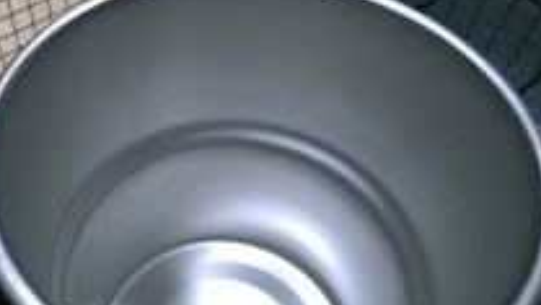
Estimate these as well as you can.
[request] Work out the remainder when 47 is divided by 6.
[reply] 5
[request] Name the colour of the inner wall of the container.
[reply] Grey
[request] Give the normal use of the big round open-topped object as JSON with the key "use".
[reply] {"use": "holding things inside it, as a container"}
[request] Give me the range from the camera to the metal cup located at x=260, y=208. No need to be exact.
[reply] about 11 centimetres
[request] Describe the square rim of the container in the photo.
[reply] The container's rim is actually round, not square.
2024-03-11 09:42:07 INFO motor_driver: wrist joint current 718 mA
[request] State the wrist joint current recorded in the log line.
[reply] 718 mA
